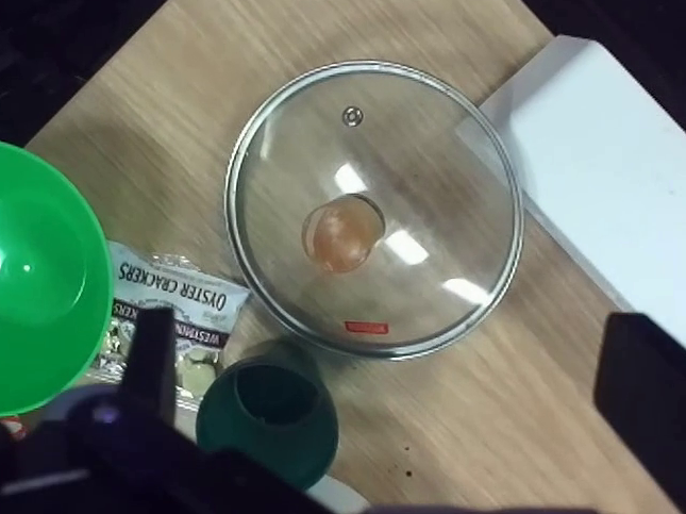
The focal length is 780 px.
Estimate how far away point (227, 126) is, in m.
0.482
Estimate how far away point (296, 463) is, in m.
0.424
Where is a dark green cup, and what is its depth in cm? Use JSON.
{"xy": [269, 416], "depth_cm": 46.0}
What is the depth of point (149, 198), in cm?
49.2
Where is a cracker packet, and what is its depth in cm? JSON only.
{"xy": [160, 280], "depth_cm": 48.6}
